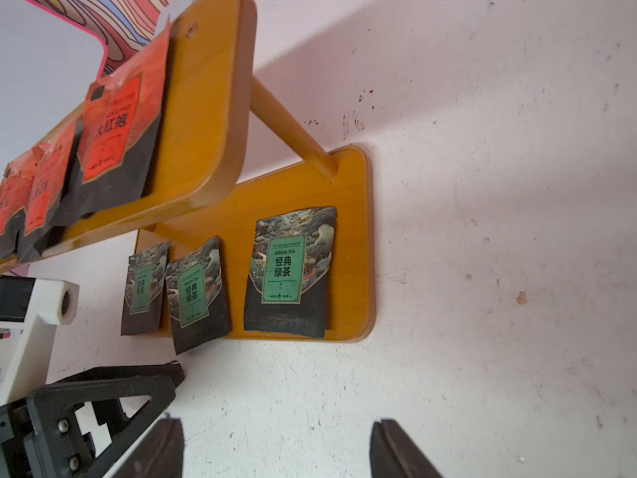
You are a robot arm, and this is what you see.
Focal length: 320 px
Ignoring sideways offset, the green tea bag @ (197, 297) is ahead of the fingertips along the tool axis by 7.2 inches.
The lateral shift required before the jaws line up with the green tea bag @ (197, 297) is 3.1 inches to the left.
Depth-wise, along the approach, the green label @ (283, 279) lies in front of the fingers by 5.8 inches.
